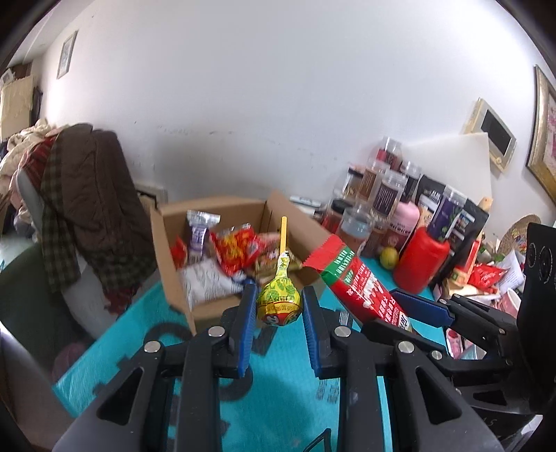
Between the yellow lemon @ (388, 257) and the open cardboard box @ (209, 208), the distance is 444 mm.
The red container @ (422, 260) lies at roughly 395 mm from the camera.
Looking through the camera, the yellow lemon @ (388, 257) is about 494 mm away.
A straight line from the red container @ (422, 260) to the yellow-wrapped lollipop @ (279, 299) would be 435 mm long.
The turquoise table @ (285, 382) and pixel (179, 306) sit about 178 mm from each other.
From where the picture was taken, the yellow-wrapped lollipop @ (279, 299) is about 107 mm away.
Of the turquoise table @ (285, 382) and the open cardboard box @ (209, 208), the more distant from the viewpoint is the open cardboard box.
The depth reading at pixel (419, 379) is 49 mm.
